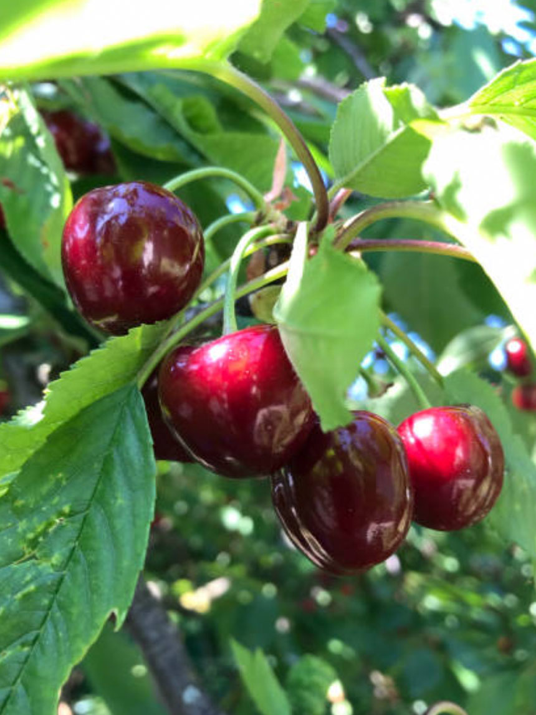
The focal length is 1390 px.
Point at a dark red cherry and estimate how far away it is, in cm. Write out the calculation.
Pixel: (346, 495)
Endpoints: (325, 568), (371, 413)
Span in the image = sqrt((371 - 325)^2 + (568 - 413)^2) = 162 px
Real span ≈ 2.6 cm
Distance = focal length * real span / span in the image = 1390 * 2.6 / 162 = 22.3 cm
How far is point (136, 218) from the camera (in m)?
0.23
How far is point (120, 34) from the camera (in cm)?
15.9
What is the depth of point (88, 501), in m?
0.22
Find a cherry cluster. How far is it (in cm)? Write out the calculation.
Pixel: (269, 399)
Endpoints: (66, 232), (455, 528)
Span in the image = sqrt((455 - 66)^2 + (528 - 232)^2) = 489 px
Real span ≈ 8.1 cm
Distance = focal length * real span / span in the image = 1390 * 8.1 / 489 = 23.0 cm
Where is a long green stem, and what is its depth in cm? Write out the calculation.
Pixel: (283, 126)
Endpoints: (204, 60), (327, 220)
Span in the image = sqrt((327 - 204)^2 + (220 - 60)^2) = 202 px
Real span ≈ 3.4 cm
Distance = focal length * real span / span in the image = 1390 * 3.4 / 202 = 23.4 cm
